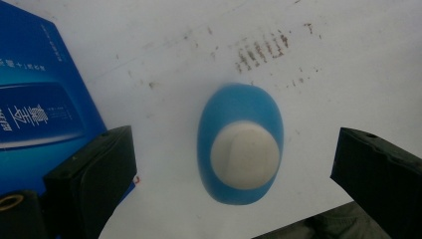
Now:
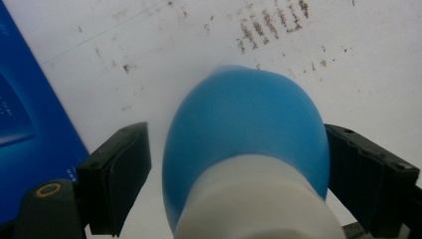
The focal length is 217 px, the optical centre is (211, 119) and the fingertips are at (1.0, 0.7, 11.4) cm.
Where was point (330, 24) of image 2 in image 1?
[304, 52]
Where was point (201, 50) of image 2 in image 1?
[209, 71]
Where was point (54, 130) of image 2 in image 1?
[95, 133]
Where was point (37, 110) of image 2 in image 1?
[84, 116]
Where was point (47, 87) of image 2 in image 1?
[89, 100]
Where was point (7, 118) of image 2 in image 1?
[68, 121]
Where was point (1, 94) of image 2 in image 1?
[65, 104]
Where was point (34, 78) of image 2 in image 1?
[82, 93]
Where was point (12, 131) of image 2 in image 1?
[69, 131]
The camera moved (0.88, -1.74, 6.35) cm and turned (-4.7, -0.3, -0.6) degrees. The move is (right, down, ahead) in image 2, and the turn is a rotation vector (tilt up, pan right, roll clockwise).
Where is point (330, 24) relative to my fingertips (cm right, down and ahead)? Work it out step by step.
Match in image 1: (304, 52)
Lens distortion: small
Corrected for the turn = (304, 52) rotated by (4.7, 0.3, 0.6) degrees = (309, 33)
Disparity in x = 309 − 330 = -21 px
Pixels from centre = 309 − 211 = 98 px
Depth = (focal length × move right − pixels from centre × move ahead) ÷ disparity = (217 × 0.88 − 98 × 6.35) ÷ (-21) = (190.96 − 622.3) ÷ (-21) = -431.34 ÷ (-21) = 20.5 cm
Right of the camera ≈ 11.4 cm
Down from the camera ≈ -9.1 cm
From the fingertips = (right, down, depth) − fingertips = (11.4, -9.1, 20.5) − (1.0, 0.7, 11.4) = (10.4, -9.8, 9.1) cm
If I closed now, would that point be between the fingertips? no
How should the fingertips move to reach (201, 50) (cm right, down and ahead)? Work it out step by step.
Match in image 1: (209, 71)
Lens distortion: small, but there's too little parallax to triangulate reliably
Depth by eye ≈ 21.2 cm
Right of the camera = (x − centre x) × depth ÷ focal length = (201 − 211) × 21.2 ÷ 217 = -1.0 cm
Down from the camera = (y − centre y) × depth ÷ focal length = (50 − 119) × 21.2 ÷ 217 = -6.7 cm
From the fingertips = (right, down, depth) − fingertips = (-1.0, -6.7, 21.2) − (1.0, 0.7, 11.4) = (-2.0, -7.4, 9.8) cm
If I closed now, would that point be between the fingertips? no
